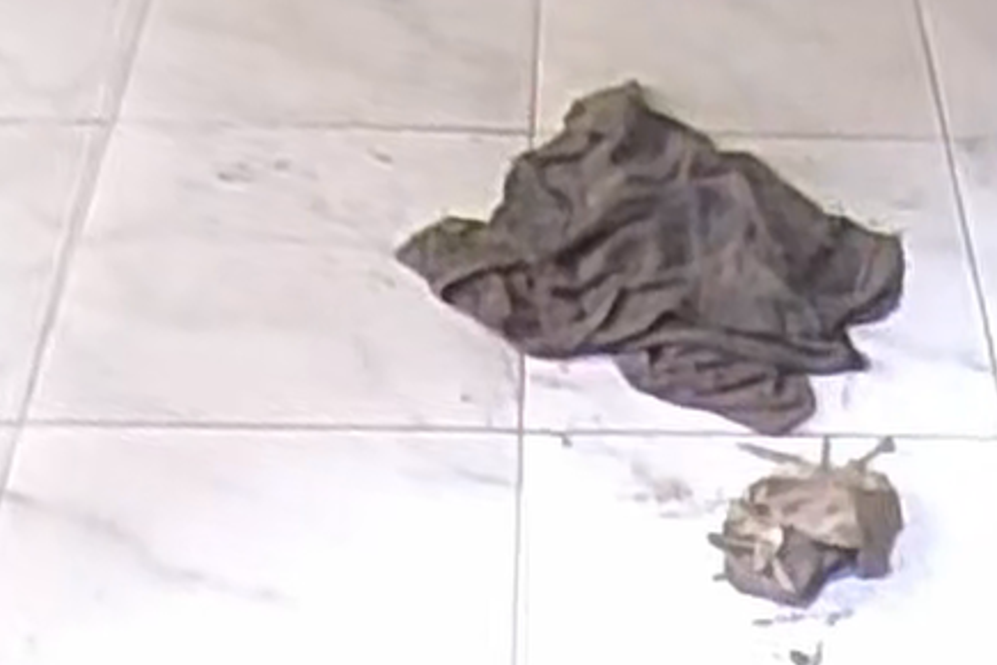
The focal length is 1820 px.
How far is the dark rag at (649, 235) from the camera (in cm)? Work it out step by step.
Endpoints: (511, 162), (862, 369)
True size: about 35.8 cm
Size in the image = sqrt((862 - 511)^2 + (369 - 162)^2) = 407 px
Distance from the camera = focal length * true size / size in the image = 1820 * 35.8 / 407 = 160.1 cm
